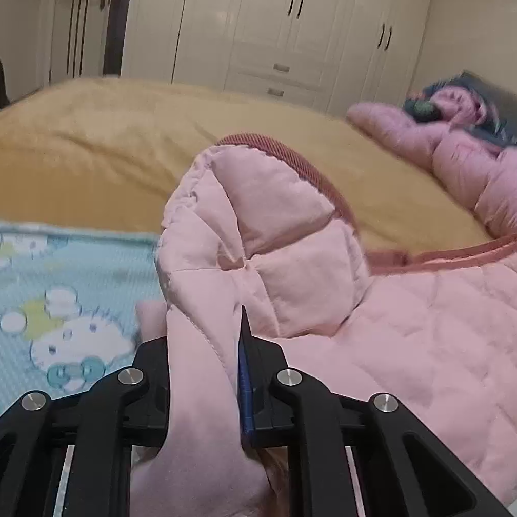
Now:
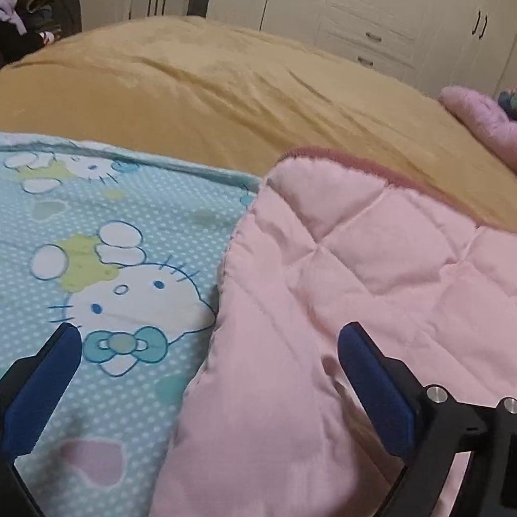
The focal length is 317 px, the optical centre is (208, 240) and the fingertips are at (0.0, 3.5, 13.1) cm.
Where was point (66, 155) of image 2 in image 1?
[11, 236]
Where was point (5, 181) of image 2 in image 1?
out of view
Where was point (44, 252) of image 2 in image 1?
[8, 314]
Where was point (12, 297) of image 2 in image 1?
out of view
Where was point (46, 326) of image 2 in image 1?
[19, 367]
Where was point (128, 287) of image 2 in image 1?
[72, 332]
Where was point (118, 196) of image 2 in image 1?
[56, 266]
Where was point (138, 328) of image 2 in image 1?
[83, 359]
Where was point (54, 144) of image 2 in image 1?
[0, 227]
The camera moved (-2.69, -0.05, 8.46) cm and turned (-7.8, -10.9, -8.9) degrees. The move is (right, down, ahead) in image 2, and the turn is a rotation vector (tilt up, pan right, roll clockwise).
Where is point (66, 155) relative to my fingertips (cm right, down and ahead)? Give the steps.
In image 1: (11, 236)
Lens distortion: too large to triangulate
Depth ≈ 28.3 cm
Right of the camera ≈ -14.0 cm
Down from the camera ≈ -8.5 cm
From the fingertips = (right, down, depth) - fingertips = (-14.0, -8.5, 28.3) - (0.0, 3.5, 13.1) = (-14.0, -12.0, 15.2) cm
Between the fingers? no
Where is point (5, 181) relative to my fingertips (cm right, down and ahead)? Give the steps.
In image 1: out of view, so can't triangulate
Depth ≈ 24.2 cm
Right of the camera ≈ -18.5 cm
Down from the camera ≈ -5.4 cm
From the fingertips = (right, down, depth) - fingertips = (-18.5, -5.4, 24.2) - (0.0, 3.5, 13.1) = (-18.5, -8.9, 11.1) cm
Between the fingers? no
